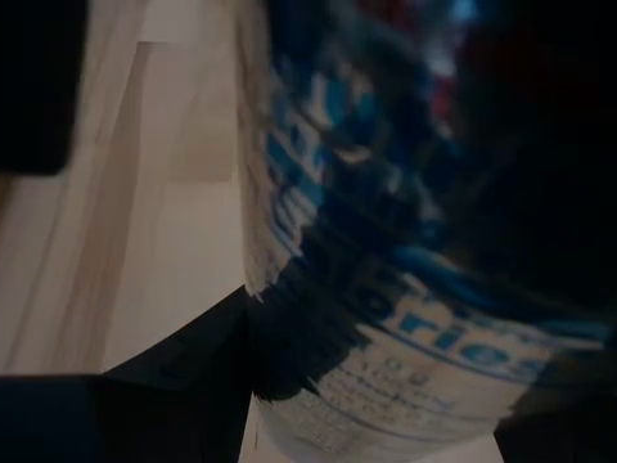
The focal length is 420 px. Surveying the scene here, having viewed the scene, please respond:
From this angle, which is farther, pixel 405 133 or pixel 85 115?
pixel 85 115

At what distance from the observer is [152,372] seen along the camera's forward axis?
61mm

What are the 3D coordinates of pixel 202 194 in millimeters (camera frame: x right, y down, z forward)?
(-76, -26, 307)

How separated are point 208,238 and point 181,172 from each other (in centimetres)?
6.1

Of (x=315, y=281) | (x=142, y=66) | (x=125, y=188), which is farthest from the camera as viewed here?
(x=142, y=66)

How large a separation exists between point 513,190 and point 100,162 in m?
0.33

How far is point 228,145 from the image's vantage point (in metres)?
0.33

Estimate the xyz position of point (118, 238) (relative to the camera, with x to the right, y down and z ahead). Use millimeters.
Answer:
(-127, 5, 288)

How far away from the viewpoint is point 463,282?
0.166 feet

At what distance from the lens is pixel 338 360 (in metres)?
0.07

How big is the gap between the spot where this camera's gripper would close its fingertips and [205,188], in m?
0.23

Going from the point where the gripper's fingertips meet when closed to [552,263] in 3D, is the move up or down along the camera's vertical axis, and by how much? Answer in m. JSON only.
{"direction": "up", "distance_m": 0.017}

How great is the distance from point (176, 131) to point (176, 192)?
0.06 meters

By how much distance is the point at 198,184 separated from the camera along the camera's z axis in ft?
1.02

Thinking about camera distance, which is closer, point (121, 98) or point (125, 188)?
point (125, 188)

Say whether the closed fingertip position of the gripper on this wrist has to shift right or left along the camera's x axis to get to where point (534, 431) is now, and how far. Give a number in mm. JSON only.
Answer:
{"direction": "right", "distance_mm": 25}

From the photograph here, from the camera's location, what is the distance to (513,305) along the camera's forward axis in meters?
0.05

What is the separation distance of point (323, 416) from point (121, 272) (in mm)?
227

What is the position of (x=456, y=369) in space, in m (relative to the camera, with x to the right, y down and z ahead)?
(0.023, 0.021, 0.062)

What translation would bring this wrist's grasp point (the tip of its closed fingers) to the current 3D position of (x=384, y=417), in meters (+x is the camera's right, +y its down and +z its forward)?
(-0.003, 0.015, -0.032)

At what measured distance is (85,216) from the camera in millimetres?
295

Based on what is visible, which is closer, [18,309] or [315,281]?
[315,281]

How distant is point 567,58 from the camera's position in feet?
0.12

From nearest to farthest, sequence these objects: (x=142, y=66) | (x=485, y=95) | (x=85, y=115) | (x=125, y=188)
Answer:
1. (x=485, y=95)
2. (x=125, y=188)
3. (x=85, y=115)
4. (x=142, y=66)

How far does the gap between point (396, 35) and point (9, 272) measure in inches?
12.12

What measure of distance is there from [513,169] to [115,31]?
17.18 inches

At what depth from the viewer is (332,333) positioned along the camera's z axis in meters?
0.07
